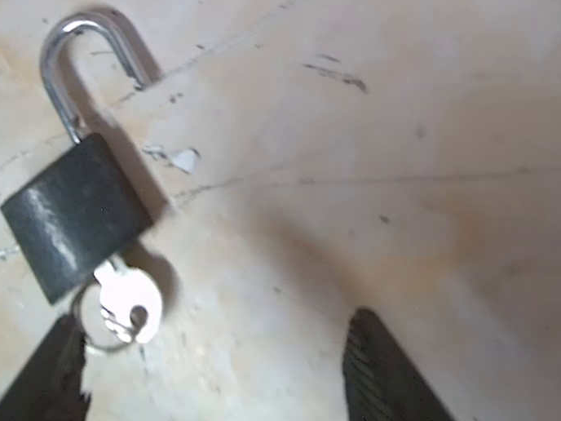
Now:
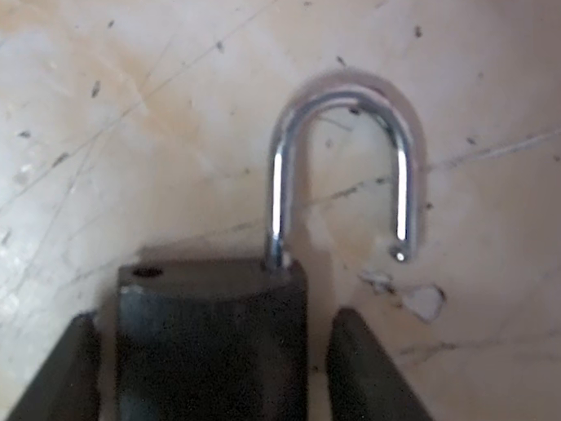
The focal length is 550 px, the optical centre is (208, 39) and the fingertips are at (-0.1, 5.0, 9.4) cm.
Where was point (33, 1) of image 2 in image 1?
out of view
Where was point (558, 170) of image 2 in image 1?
[260, 54]
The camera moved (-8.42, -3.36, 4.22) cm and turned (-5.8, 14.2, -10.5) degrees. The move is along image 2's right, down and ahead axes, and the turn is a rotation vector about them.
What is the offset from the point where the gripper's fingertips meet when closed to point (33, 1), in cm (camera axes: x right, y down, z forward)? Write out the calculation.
Match in image 1: out of view, so can't triangulate
Depth ~ 10.1 cm
Right of the camera = (x - centre x) * depth / focal length = (33 - 208) * 10.1 / 550 = -3.2 cm
Down from the camera = (y - centre y) * depth / focal length = (1 - 39) * 10.1 / 550 = -0.7 cm
From the fingertips = (right, down, depth) - fingertips = (-3.2, -0.7, 10.1) - (-0.1, 5.0, 9.4) = (-3.1, -5.7, 0.7) cm
If I closed now, would that point be between the fingertips? no
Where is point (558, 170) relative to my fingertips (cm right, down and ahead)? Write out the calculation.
Match in image 1: (260, 54)
Lens distortion: small
Without the rotation = (260, 54) rotated by (5.8, -14.2, 10.5) degrees = (125, -5)
Shift in x = 125 - 558 = -433 px
Pixels from centre = 125 - 208 = -83 px
Depth = (focal length * move right - pixels from centre * move ahead) / shift = (550 * (-8.42) - (-83) * 4.22) / (-433) = (-4631 - (-350.26)) / (-433) = -4280.74 / (-433) = 9.9 cm
Right of the camera ~ 6.3 cm
Down from the camera ~ 2.2 cm
From the fingertips = (right, down, depth) - fingertips = (6.3, 2.2, 9.9) - (-0.1, 5.0, 9.4) = (6.4, -2.8, 0.5) cm
If I closed now, would that point be between the fingertips? no
